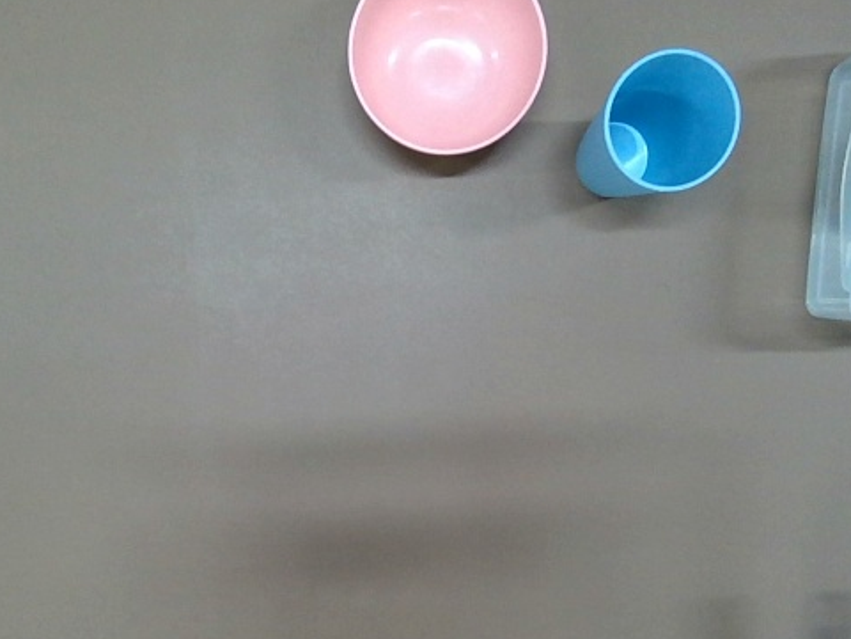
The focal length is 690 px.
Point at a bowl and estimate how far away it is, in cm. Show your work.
Location: (445, 63)
Edge pixels: (350, 72), (543, 72)
Size in pixels = 543 - 350 = 193 px
Actual size ≈ 13.4 cm
Distance from the camera = focal length · actual size / size in pixels = 690 · 13.4 / 193 = 47.9 cm
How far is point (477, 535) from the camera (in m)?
0.565
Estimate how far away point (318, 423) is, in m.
0.554
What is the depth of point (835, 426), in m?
0.547
